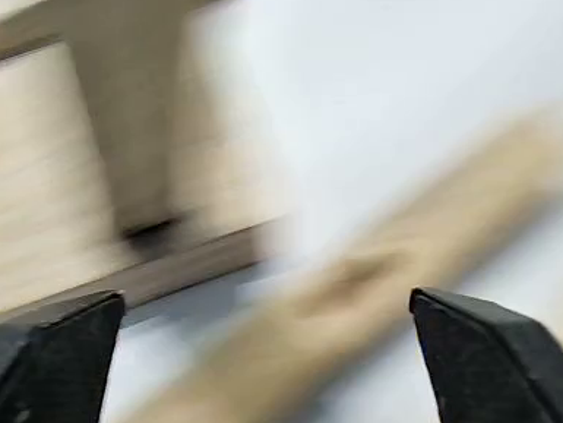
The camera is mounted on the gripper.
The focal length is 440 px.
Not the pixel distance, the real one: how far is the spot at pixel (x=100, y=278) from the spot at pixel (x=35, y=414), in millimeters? 116 mm
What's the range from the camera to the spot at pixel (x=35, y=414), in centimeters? 6.1 cm
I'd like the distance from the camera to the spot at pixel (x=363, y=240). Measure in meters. 0.182 m
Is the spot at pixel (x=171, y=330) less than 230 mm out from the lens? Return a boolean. true
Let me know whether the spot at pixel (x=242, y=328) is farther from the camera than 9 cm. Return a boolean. true
